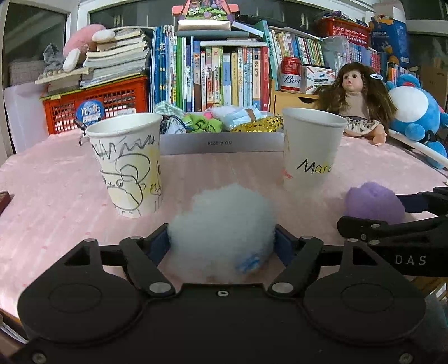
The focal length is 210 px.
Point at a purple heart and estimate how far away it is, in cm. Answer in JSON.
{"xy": [374, 201], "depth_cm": 15.3}
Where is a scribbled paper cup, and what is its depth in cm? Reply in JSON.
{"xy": [127, 162], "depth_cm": 16.1}
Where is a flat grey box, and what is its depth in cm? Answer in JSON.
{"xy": [220, 143], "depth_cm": 32.9}
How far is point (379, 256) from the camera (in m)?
0.067
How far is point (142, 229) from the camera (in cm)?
17.7
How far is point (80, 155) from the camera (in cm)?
34.2
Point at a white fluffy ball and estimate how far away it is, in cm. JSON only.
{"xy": [224, 224], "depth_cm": 12.4}
